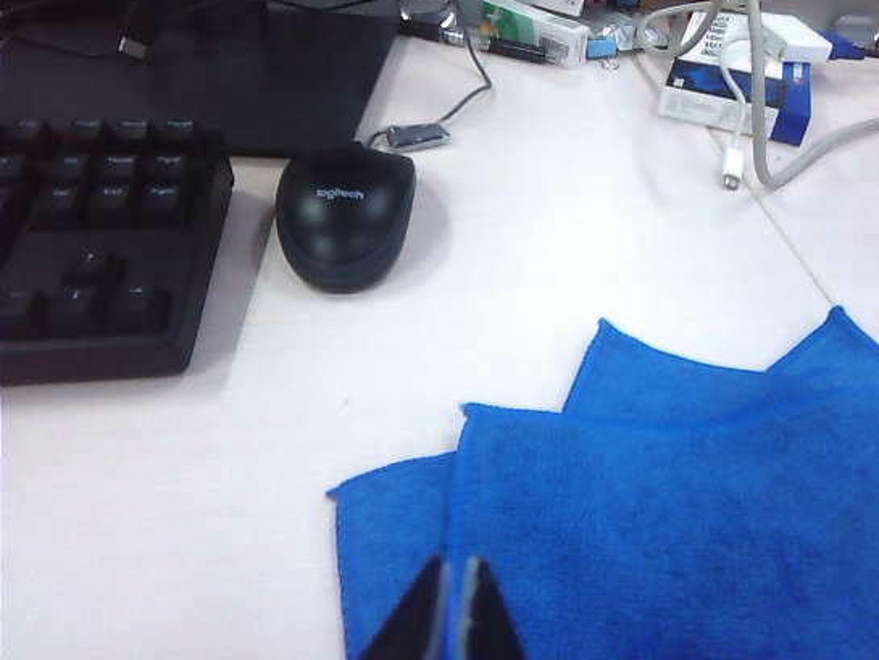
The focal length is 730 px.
**Should the end effector go left or right so it's aligned with the blue-and-white adapter box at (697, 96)?**
right

**Project the fingertip-to-black keyboard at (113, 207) vector onto the approach axis: how long is it? (in centimetres)**
approx. 19.9 centimeters

**How much more forward travel do the fingers need to be level with the blue-and-white adapter box? (in centimetres)**
approx. 41.5 centimeters

**Side offset from my fingertips to the black keyboard? (in centimetres)**
left 15.6 centimeters

